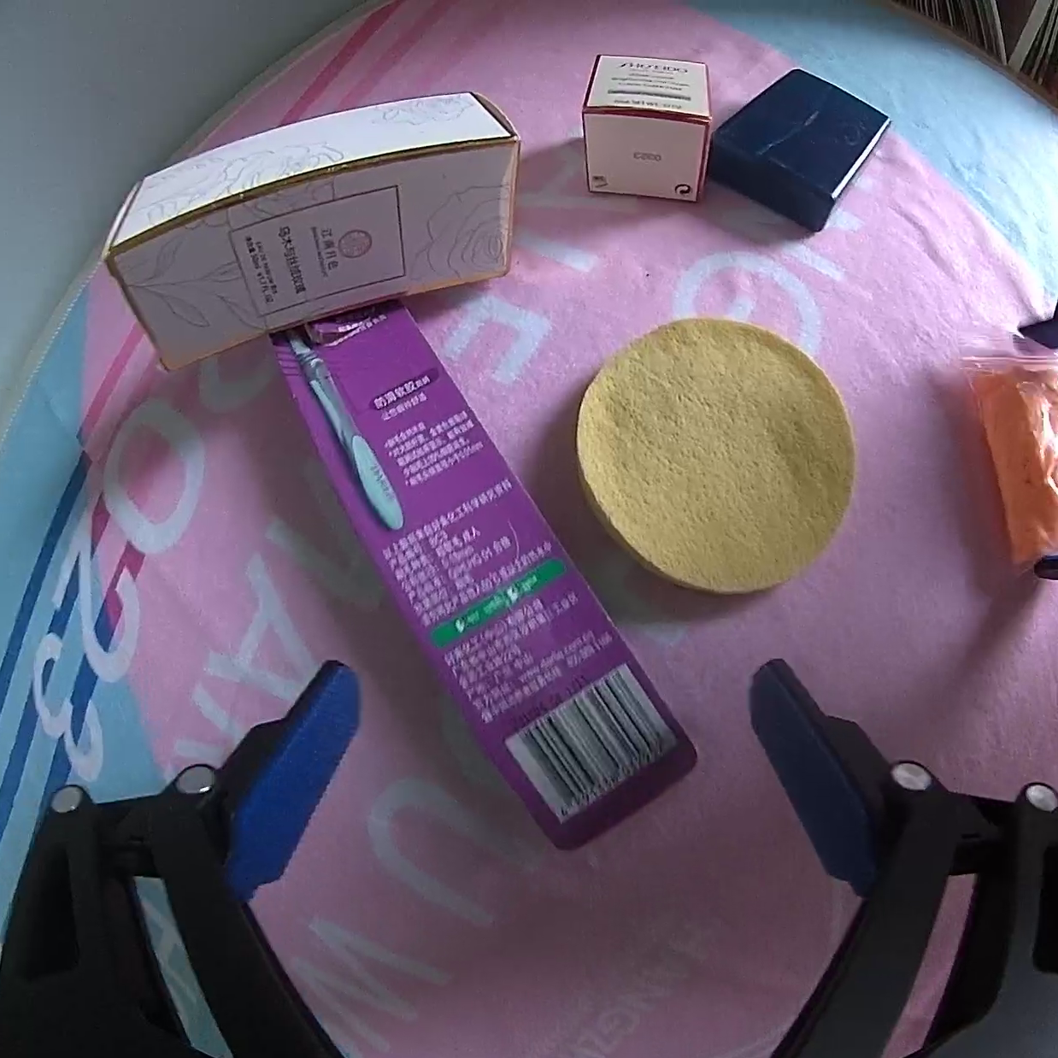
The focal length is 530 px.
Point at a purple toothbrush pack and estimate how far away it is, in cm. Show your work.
Position in the image: (470, 565)
Edges: (400, 610), (542, 516)
Size in pixels = √((542 − 400)² + (610 − 516)²) = 170 px
True size ≈ 4.2 cm
Distance from the camera = focal length × true size / size in pixels = 530 × 4.2 / 170 = 13.1 cm
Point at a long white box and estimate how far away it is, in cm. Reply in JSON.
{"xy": [316, 232], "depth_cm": 10.9}
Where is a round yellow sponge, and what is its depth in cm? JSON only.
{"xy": [718, 454], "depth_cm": 12.7}
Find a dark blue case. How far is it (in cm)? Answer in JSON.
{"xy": [799, 146], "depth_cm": 13.6}
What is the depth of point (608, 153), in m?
0.138
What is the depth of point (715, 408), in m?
0.129
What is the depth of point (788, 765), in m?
0.088
